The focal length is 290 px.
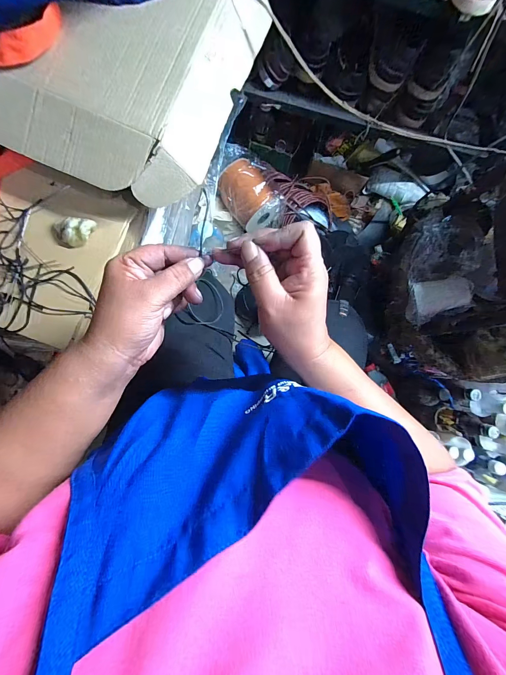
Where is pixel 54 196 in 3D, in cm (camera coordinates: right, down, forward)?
(-25.5, -18.1, 37.3)

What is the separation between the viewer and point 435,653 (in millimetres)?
143

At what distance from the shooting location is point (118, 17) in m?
0.32

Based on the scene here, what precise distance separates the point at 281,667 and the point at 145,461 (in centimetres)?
13.5

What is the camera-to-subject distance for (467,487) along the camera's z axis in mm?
262

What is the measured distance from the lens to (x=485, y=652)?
0.14 m

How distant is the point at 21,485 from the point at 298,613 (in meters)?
0.22

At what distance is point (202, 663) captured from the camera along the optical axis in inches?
5.18

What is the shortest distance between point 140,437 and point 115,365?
0.06 metres

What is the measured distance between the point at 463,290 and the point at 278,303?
18.37 inches

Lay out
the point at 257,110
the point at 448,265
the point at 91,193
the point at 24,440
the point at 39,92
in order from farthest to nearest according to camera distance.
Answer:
the point at 257,110, the point at 448,265, the point at 91,193, the point at 39,92, the point at 24,440

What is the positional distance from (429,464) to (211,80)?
1.574ft

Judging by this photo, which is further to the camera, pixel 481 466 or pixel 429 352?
pixel 481 466

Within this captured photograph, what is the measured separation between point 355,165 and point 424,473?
2.981 ft

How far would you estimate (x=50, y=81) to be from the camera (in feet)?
1.01

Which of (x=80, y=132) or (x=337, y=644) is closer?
(x=337, y=644)

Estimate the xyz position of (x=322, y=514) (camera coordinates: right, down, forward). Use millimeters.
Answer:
(46, 118, 193)

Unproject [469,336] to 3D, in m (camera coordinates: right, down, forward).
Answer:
(0.423, -0.001, 0.570)

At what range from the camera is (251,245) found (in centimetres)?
23.8

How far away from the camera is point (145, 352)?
25.7cm

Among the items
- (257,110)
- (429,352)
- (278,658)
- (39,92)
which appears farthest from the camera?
(257,110)

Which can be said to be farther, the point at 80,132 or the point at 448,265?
the point at 448,265

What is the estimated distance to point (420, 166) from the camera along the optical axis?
2.564ft
